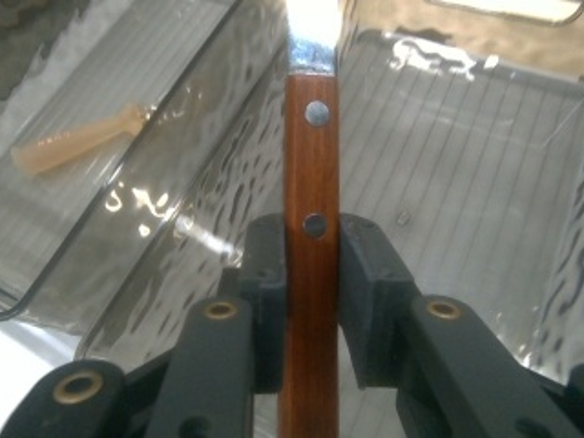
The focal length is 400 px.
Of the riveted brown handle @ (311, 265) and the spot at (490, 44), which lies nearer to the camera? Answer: riveted brown handle @ (311, 265)
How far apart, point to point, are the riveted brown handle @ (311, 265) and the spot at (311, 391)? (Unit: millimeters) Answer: 27
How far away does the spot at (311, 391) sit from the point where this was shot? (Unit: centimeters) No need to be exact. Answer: 8
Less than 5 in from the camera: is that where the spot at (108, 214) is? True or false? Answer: False
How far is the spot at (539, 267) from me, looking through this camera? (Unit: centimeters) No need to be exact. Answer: 20
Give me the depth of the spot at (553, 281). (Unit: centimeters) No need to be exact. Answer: 19
